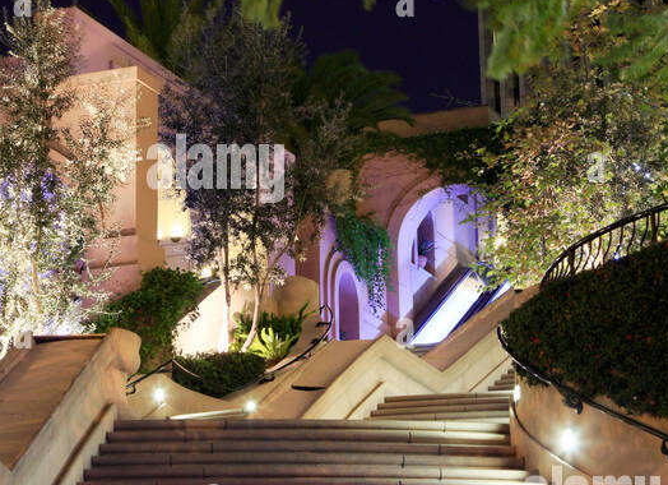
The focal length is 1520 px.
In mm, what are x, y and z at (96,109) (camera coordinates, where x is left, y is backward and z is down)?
(4316, -27351, -2420)

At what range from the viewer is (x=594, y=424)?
1514 cm

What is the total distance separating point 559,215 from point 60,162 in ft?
28.9

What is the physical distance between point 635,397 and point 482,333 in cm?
1134

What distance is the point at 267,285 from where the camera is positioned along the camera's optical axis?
91.5 feet

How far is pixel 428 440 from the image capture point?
1605cm

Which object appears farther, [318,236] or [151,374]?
[318,236]

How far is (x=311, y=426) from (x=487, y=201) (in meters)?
16.4

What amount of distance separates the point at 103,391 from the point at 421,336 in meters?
21.7

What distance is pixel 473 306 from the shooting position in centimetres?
3790

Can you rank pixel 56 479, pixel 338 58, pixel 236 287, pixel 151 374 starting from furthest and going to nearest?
1. pixel 338 58
2. pixel 236 287
3. pixel 151 374
4. pixel 56 479

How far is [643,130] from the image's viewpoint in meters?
27.4

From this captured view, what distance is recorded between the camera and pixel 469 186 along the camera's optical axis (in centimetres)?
3742

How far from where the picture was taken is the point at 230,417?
1776 centimetres

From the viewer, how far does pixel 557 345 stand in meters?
15.9

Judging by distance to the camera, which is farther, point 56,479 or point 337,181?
point 337,181

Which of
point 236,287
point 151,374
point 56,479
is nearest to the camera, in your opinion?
point 56,479

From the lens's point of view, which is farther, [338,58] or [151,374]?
[338,58]

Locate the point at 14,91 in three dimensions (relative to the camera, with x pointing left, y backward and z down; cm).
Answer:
(532, -2498, -252)

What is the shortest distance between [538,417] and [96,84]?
47.2 feet

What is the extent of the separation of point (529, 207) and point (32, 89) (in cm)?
903

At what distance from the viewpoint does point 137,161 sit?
27.6 metres

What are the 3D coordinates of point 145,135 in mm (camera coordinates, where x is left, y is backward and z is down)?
(3500, -28109, -1982)
